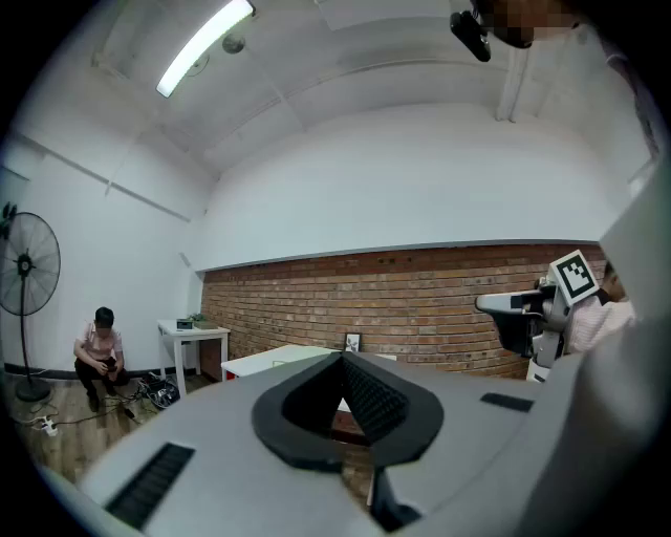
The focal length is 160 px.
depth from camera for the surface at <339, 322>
Around 1070 mm.
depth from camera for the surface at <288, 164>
Around 1464 mm.
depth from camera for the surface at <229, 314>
Around 1484 mm.
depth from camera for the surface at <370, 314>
Around 1011 mm.
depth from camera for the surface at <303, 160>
Around 1391 mm.
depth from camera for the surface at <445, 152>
Around 911 mm.
